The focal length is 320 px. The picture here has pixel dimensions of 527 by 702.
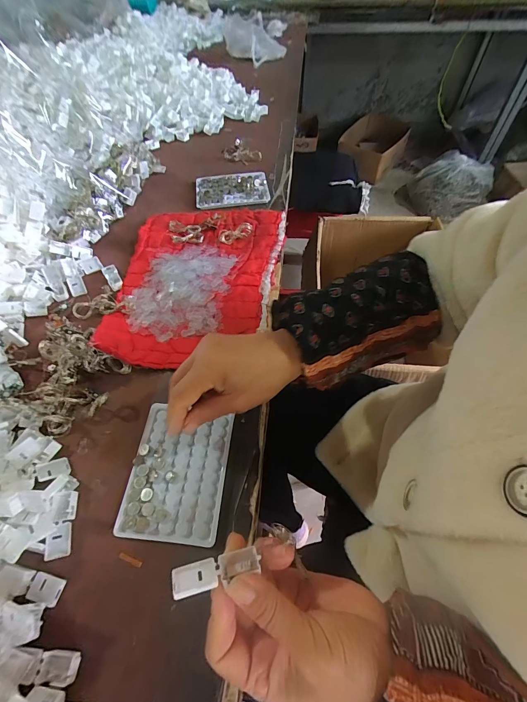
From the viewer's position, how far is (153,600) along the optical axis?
0.874ft

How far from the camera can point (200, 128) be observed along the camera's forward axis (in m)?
0.730

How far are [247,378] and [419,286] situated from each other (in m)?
0.188

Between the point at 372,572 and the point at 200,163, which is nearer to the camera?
the point at 372,572

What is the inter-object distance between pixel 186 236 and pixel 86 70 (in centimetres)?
55.4

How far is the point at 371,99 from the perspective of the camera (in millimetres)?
1917

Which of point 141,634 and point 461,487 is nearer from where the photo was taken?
point 461,487

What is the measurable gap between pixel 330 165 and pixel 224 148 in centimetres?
55.8

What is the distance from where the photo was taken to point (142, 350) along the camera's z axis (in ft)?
1.284

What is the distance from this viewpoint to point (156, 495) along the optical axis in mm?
307

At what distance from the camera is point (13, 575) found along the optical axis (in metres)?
0.272

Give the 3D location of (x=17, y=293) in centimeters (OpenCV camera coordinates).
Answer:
(-33.4, -7.8, 43.4)

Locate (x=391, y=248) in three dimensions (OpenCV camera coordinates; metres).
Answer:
(0.382, -0.305, 0.949)

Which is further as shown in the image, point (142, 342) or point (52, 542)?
point (142, 342)

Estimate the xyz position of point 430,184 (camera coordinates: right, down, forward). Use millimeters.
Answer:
(839, -837, 1600)

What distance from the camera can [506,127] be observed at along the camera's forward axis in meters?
1.473

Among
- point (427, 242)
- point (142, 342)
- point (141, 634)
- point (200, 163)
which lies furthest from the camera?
point (200, 163)

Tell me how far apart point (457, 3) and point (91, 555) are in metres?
2.053

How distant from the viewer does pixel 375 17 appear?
4.527 feet

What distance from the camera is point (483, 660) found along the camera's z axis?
19.9 cm

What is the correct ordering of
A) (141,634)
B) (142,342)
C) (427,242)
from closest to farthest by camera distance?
(141,634), (427,242), (142,342)

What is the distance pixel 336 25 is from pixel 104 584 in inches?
85.25

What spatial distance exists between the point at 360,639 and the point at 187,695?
0.150 meters
